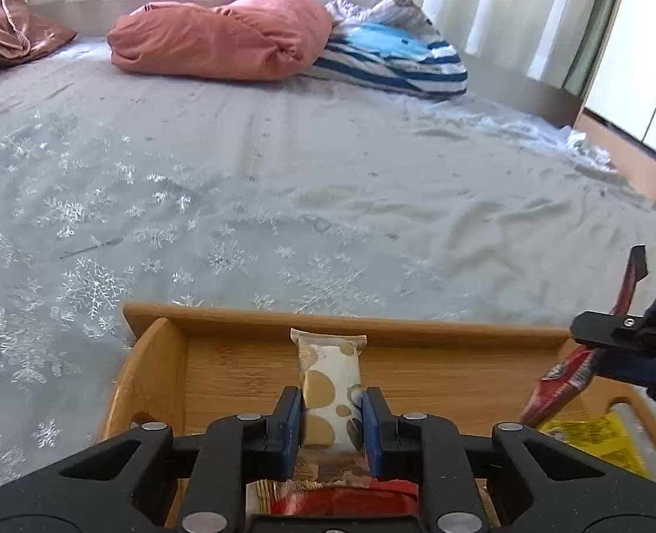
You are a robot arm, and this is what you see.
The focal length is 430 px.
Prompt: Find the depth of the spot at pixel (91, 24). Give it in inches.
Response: ~45.8in

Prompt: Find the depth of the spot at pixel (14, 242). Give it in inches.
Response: ~11.5in

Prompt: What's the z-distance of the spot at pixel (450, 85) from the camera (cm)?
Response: ~112.3cm

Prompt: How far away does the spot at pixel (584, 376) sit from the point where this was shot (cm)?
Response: ~19.2cm

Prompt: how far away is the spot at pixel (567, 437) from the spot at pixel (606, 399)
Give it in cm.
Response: ~7.5cm

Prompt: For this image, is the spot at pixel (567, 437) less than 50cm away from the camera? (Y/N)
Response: Y

